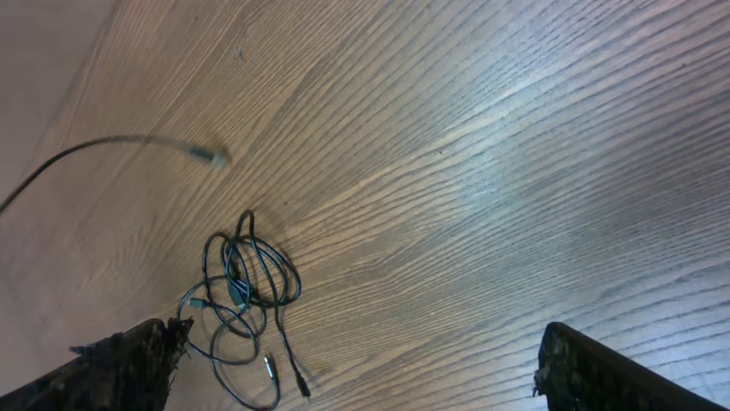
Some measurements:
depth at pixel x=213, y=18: 407 millimeters
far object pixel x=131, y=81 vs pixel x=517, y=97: Pixel x=131, y=81
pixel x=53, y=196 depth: 688 millimeters
